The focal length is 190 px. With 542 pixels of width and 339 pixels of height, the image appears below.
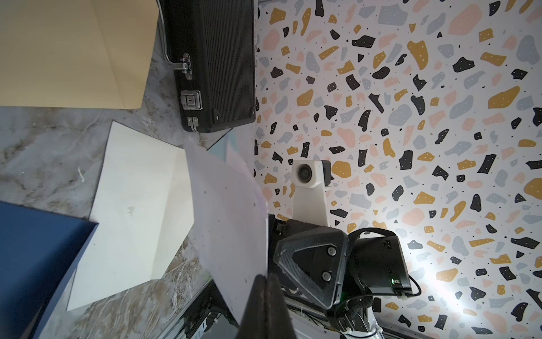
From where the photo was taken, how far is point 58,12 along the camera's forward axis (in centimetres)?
18.4

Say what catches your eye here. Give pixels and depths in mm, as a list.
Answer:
- tan envelope [72,53]: 197 mm

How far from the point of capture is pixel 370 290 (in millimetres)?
234

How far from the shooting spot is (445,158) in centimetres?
54.7

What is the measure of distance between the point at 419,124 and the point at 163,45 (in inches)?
25.53

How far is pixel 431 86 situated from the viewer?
1.693 feet

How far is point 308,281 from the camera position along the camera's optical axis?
156mm

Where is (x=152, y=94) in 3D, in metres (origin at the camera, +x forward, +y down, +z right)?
(0.284, -0.115, -0.173)

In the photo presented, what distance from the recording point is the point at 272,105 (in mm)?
649

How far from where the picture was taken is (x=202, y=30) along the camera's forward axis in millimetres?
279

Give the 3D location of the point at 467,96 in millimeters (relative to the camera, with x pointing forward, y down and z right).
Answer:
(500, -199, 525)

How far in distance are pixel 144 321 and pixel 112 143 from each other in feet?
0.924

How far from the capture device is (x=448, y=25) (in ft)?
1.562

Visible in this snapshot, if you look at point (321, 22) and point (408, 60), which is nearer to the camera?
point (408, 60)

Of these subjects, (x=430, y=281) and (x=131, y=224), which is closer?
(x=131, y=224)

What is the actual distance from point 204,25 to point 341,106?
1.467ft

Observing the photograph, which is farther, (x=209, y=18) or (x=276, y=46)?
(x=276, y=46)

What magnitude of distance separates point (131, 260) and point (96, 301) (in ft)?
0.183
